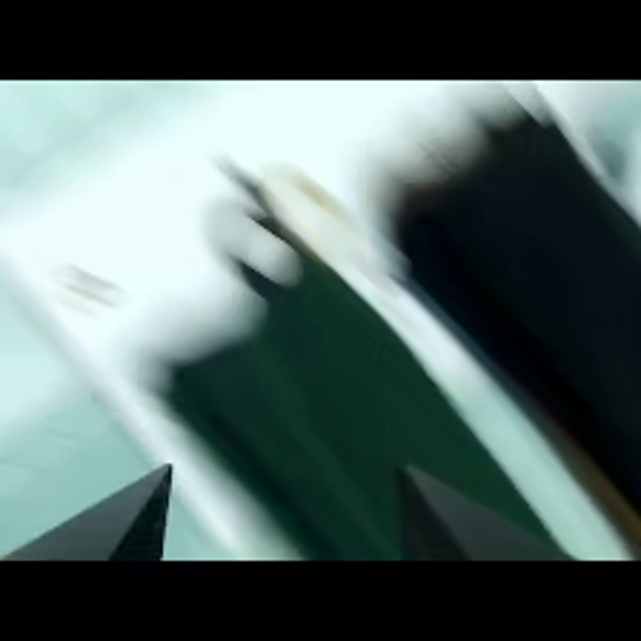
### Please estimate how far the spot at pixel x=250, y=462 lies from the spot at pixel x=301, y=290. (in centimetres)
Best guess: 13.3cm.

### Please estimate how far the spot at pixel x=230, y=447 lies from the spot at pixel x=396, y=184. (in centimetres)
Best guess: 26.3cm.

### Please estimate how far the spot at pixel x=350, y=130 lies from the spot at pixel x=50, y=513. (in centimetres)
Best guess: 38.4cm.

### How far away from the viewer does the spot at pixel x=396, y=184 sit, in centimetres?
Somewhere near 54.4cm.

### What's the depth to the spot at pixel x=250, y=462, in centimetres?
It's about 44.7cm away.

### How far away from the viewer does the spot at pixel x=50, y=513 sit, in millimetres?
It's 441mm away.

